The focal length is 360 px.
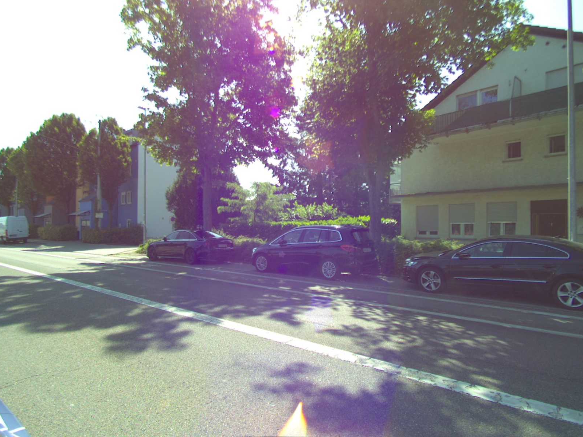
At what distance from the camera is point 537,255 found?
777cm

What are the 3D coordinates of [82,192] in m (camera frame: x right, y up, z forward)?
(-24.98, 3.05, 42.37)

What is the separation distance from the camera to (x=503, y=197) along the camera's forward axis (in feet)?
56.6

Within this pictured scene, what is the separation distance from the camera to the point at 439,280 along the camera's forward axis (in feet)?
29.1

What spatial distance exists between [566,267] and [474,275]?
164 centimetres

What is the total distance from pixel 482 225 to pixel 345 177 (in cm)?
1586

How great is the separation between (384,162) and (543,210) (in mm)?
8324

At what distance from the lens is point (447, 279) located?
878cm

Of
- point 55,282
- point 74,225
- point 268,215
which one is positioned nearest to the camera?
point 55,282

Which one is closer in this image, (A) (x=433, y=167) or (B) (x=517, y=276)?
(B) (x=517, y=276)

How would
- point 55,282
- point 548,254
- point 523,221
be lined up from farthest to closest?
point 523,221, point 55,282, point 548,254

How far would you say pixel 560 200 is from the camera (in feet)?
51.5

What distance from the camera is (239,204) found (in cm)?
2269

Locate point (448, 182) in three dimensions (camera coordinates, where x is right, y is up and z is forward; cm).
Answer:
(808, 179, 1908)

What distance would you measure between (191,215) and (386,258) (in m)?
16.4

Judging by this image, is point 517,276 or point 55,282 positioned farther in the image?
point 55,282

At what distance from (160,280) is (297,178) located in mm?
29146

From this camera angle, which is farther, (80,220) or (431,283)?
(80,220)

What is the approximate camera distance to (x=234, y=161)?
20627 millimetres

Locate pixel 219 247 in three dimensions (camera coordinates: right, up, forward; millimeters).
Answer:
(-3029, -1166, 15136)

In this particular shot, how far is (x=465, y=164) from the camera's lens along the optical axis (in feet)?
60.5

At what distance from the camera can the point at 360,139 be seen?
13392mm

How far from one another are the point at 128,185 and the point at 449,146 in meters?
29.0
